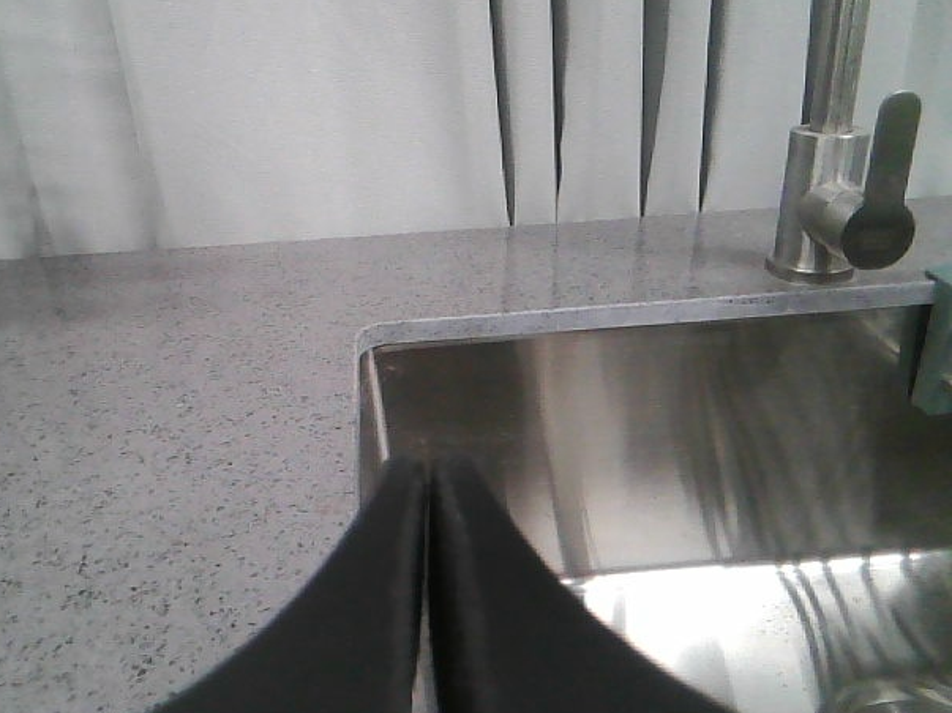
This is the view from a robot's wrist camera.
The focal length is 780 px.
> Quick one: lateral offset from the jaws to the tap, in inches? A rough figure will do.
right 9 in
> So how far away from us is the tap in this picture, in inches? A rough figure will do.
approx. 17 in
